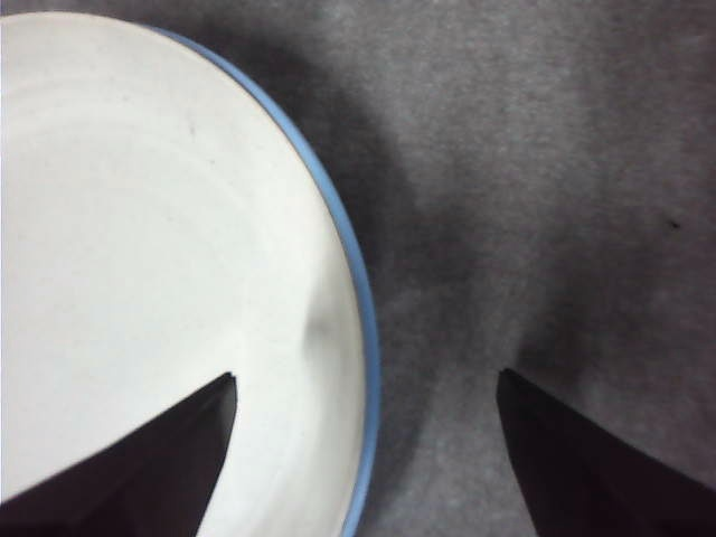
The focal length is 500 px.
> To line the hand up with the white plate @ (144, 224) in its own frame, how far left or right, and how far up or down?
Left 7.1cm, up 2.7cm
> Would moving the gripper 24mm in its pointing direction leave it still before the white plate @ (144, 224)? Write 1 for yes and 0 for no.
1
